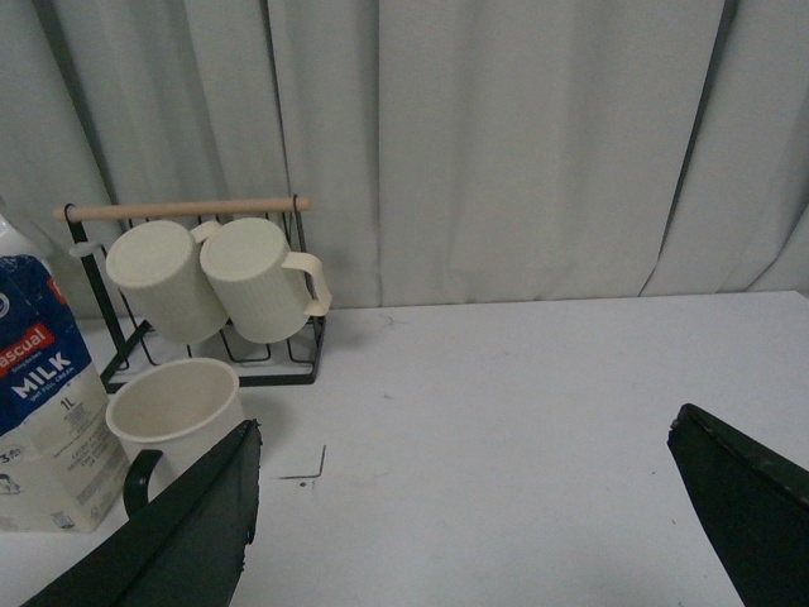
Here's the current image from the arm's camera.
- From fingertips to the milk, what's the distance? Tell me briefly.
- Approximately 34.3 cm.
- From fingertips to the cup, what's the distance? Tell me briefly.
- Approximately 39.0 cm.
